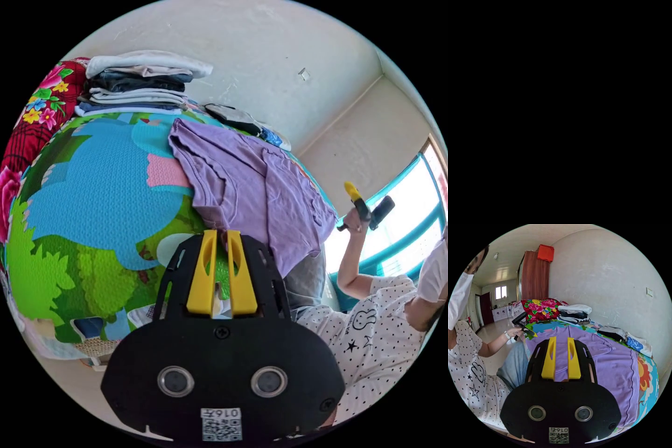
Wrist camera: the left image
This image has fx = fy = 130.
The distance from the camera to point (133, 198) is 18.1 centimetres.
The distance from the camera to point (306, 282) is 57.3 centimetres.
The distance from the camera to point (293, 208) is 38.1 centimetres.
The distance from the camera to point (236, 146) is 45.9 centimetres.
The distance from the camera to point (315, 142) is 152.2 centimetres.
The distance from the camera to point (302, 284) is 57.5 centimetres.
